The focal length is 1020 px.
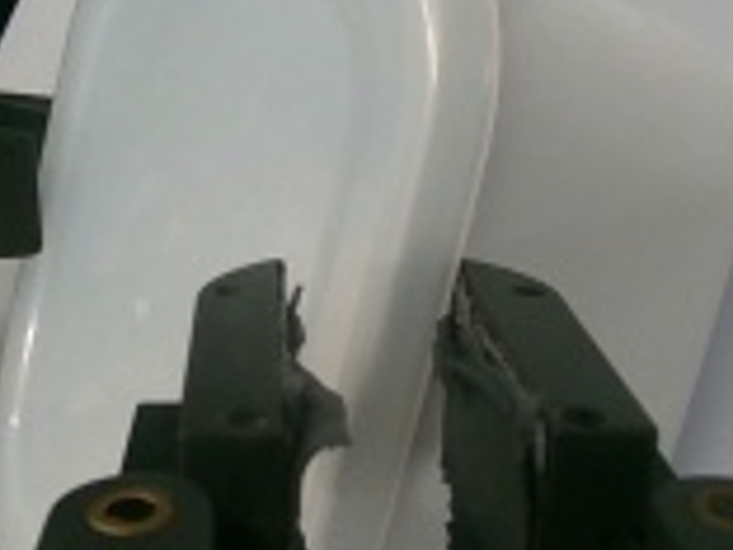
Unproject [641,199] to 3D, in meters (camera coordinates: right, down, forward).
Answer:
(0.036, -0.010, 0.138)

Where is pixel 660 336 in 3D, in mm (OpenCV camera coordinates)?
(41, 9, 149)

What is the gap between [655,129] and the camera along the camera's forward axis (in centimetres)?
13.9

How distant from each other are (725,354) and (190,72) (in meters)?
0.092

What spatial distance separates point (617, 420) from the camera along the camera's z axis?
2.96 inches

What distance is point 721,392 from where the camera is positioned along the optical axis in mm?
157

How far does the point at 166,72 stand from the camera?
16.2 cm

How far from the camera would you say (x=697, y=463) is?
0.155 meters

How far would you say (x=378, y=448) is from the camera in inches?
4.00

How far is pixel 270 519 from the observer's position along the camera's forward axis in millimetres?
74

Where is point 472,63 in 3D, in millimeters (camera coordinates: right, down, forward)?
(10, -20, 100)

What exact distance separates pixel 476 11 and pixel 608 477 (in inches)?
1.89

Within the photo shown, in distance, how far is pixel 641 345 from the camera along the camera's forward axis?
145mm

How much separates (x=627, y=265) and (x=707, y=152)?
24 mm

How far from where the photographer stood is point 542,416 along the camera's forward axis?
3.00 inches
